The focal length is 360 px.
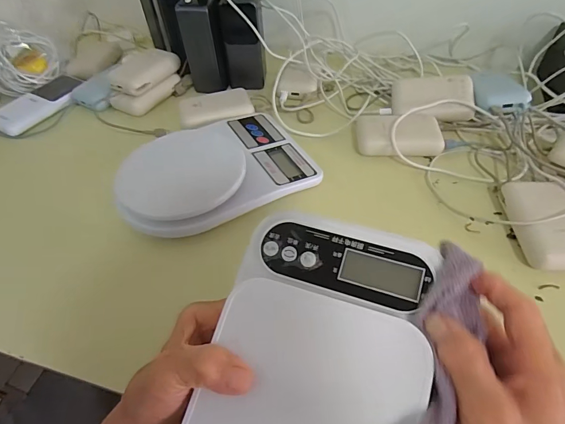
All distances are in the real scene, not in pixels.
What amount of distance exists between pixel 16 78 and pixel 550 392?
0.756 meters

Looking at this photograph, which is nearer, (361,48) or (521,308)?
(521,308)

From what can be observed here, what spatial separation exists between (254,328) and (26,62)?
2.048 ft

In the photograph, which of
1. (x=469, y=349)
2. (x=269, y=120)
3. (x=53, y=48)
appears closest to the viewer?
(x=469, y=349)

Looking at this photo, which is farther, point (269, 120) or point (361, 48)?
point (361, 48)

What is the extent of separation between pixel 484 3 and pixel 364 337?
607 mm

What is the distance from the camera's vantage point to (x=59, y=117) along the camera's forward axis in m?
0.537

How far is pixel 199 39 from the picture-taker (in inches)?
20.25

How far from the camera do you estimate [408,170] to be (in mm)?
436

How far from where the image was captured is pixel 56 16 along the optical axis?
0.622m

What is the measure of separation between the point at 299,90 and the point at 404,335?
1.370ft

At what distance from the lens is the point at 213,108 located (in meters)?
0.512

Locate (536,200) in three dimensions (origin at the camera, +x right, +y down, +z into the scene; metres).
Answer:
(0.265, -0.012, 0.376)

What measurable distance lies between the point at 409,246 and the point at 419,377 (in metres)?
0.084

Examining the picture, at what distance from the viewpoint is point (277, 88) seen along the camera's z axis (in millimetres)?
538

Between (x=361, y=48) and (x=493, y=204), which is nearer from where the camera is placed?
(x=493, y=204)

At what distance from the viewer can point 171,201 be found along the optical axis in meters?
0.376

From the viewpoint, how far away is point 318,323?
0.234 m

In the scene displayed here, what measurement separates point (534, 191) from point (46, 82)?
72.6cm

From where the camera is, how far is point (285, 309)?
0.784 ft

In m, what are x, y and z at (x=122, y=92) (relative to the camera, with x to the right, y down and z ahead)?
(-0.241, -0.180, 0.544)

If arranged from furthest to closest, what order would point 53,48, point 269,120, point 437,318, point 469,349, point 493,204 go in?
point 53,48
point 269,120
point 493,204
point 437,318
point 469,349

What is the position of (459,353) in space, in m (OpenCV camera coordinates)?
(0.098, 0.078, 0.200)
